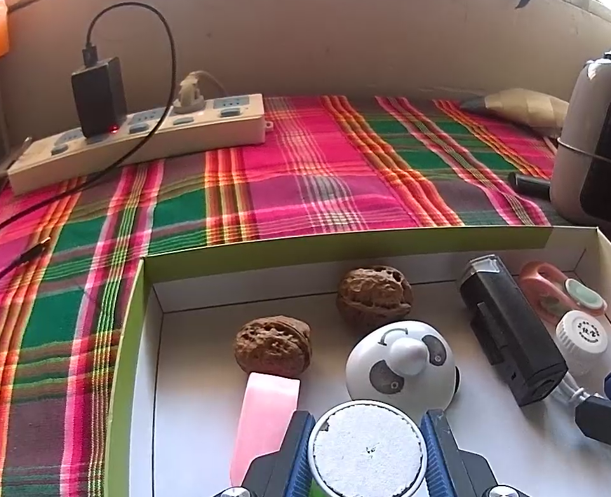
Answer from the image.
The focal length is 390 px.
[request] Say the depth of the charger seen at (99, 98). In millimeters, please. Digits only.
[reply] 299
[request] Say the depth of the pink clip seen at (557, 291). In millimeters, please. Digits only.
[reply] 161
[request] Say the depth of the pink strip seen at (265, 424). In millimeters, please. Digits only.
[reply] 112
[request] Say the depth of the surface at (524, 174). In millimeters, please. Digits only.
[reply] 291
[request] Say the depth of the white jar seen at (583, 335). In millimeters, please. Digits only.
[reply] 142
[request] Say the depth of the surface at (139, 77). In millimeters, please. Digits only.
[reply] 432
